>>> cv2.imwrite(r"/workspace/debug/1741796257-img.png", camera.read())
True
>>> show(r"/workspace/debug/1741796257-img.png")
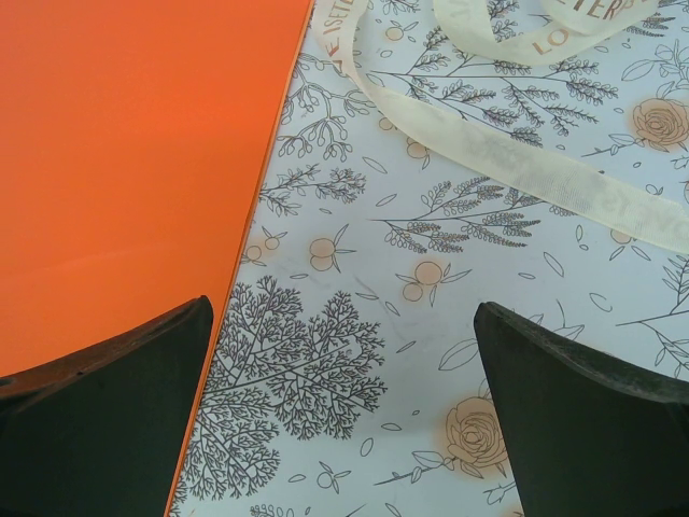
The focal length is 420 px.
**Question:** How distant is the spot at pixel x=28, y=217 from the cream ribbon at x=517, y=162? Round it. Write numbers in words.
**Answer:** twenty-three centimetres

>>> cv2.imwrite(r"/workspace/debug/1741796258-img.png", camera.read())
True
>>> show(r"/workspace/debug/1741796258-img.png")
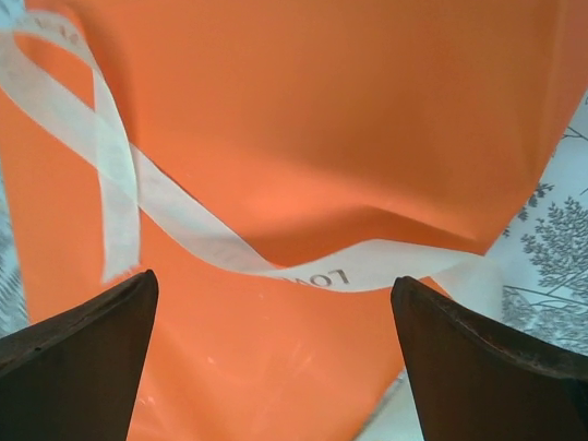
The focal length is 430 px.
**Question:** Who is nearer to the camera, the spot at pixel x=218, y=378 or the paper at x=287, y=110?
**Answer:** the paper at x=287, y=110

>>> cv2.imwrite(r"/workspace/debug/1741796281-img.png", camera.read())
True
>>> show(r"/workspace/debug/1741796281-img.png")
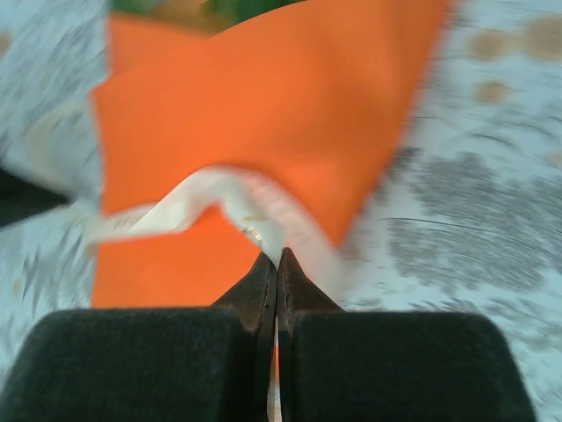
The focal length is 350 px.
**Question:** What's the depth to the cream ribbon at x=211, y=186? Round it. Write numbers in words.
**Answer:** twenty-seven centimetres

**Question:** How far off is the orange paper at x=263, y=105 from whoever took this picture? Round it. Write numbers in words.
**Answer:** twenty-six centimetres

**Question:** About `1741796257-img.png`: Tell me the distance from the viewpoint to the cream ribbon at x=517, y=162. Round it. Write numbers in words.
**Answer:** twenty centimetres

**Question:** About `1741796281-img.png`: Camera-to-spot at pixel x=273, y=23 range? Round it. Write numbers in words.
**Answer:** twenty-five centimetres

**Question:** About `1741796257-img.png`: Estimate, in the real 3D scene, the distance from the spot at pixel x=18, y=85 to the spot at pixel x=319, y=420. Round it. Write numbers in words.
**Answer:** twenty-two centimetres

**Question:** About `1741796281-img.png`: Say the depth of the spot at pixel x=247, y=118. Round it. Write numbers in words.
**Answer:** twenty-seven centimetres

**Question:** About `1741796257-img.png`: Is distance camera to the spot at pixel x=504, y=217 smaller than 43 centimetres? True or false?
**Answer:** true

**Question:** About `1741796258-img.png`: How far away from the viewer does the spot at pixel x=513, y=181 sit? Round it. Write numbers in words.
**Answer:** nineteen centimetres

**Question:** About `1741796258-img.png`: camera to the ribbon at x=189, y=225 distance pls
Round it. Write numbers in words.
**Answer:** twenty-two centimetres

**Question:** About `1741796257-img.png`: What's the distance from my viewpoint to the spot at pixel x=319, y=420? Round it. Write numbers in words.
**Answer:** seventeen centimetres

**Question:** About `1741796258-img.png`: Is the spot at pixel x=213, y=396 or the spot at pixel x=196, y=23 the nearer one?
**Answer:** the spot at pixel x=196, y=23

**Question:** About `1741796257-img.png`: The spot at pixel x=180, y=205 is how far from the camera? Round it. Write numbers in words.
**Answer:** nineteen centimetres

